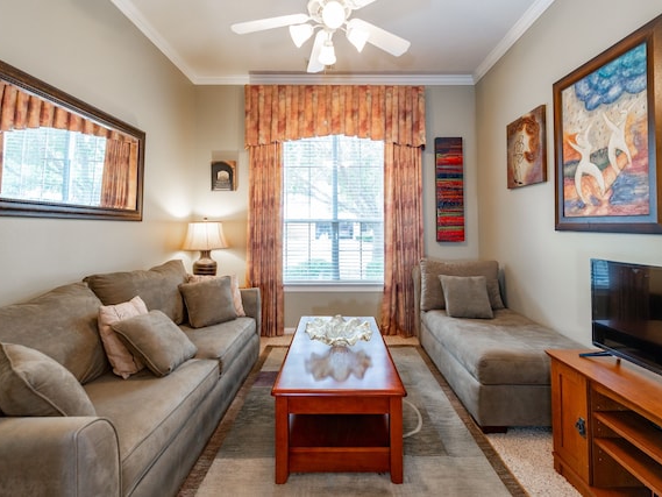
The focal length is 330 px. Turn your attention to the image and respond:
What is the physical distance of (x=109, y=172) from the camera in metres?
2.45

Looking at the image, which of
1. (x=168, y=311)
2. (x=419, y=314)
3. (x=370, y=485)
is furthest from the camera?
(x=419, y=314)

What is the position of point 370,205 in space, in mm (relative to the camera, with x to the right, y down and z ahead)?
(477, -529, 4041)

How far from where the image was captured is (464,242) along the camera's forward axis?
403cm

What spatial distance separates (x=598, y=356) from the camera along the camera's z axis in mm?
1812

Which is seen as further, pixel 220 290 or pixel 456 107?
pixel 456 107

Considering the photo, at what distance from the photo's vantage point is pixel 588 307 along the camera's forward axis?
2.29 metres

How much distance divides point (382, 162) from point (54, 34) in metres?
3.13

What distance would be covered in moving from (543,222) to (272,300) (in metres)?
2.81

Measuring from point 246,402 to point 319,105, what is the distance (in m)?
3.22

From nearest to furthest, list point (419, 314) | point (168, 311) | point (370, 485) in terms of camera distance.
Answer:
point (370, 485)
point (168, 311)
point (419, 314)

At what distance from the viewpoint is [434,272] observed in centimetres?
336

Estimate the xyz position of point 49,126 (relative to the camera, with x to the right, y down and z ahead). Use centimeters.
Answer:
(-169, -73, 190)

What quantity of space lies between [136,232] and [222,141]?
5.50ft

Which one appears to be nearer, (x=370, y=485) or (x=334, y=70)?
(x=370, y=485)

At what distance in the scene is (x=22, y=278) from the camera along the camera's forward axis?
1.76m

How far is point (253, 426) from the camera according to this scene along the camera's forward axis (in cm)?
207

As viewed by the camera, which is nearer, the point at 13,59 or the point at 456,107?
the point at 13,59

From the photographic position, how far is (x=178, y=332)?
1.98 m

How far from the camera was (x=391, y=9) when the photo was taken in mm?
2773

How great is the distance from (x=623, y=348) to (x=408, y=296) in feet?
7.55

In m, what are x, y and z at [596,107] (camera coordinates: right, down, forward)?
(1.71, -0.91, 2.19)

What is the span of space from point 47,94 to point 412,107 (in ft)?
11.2
